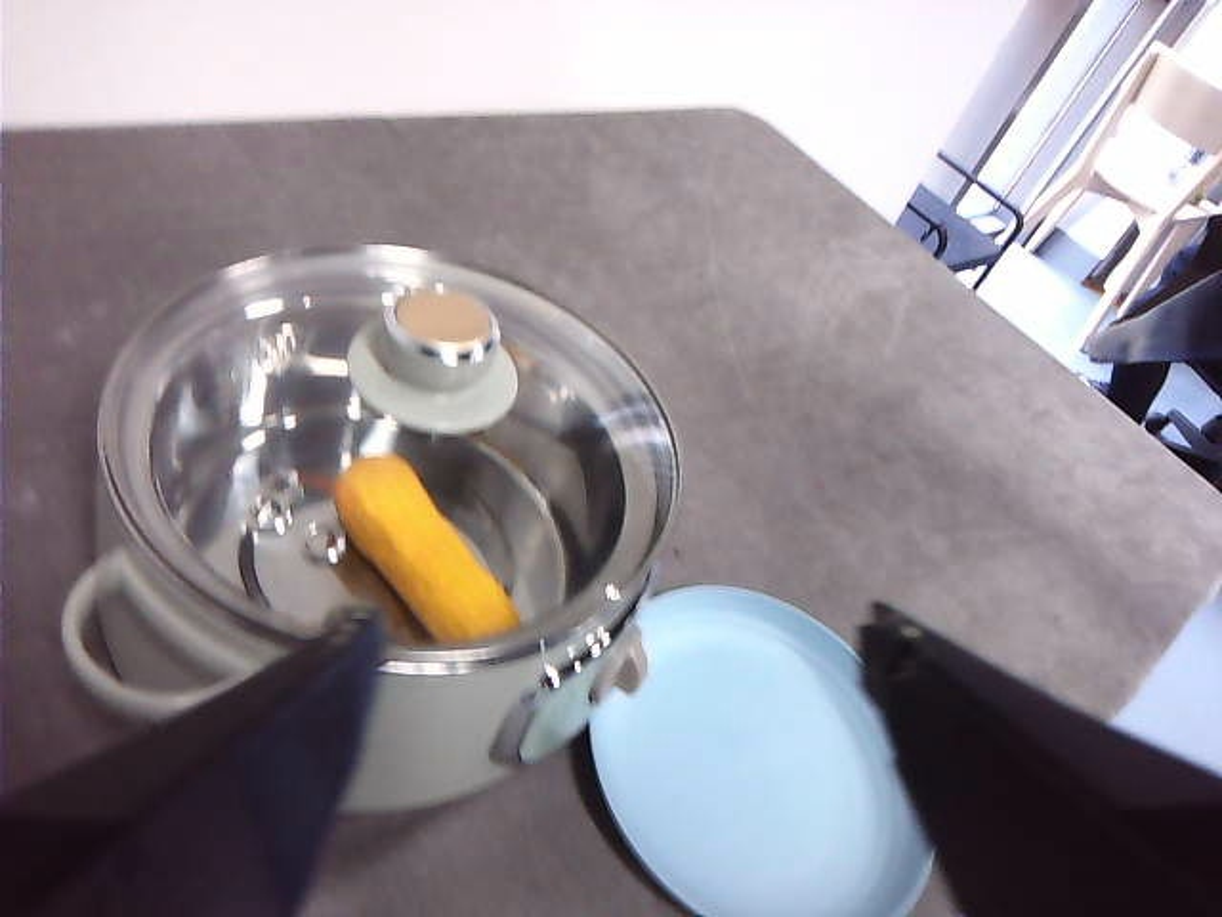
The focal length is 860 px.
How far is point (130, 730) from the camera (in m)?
0.394
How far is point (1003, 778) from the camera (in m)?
0.095
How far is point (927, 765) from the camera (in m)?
0.113
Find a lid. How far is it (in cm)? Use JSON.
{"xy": [537, 438], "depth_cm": 47.4}
